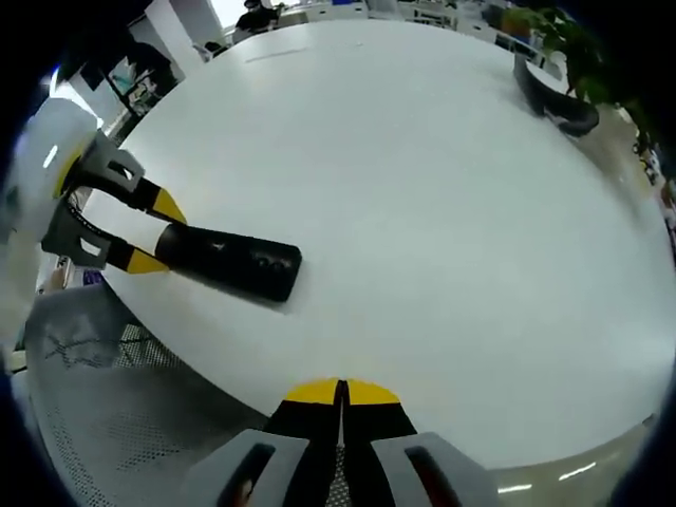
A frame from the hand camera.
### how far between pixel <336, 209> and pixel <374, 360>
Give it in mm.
Best guess: 103 mm.

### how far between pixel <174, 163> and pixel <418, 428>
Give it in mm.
Best guess: 383 mm.

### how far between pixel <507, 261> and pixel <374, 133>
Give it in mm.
Best guess: 154 mm.

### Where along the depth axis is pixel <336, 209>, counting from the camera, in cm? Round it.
Around 15 cm.

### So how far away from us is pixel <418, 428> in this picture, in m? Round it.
Depth: 0.11 m.

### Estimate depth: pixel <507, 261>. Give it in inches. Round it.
About 5 in from the camera.

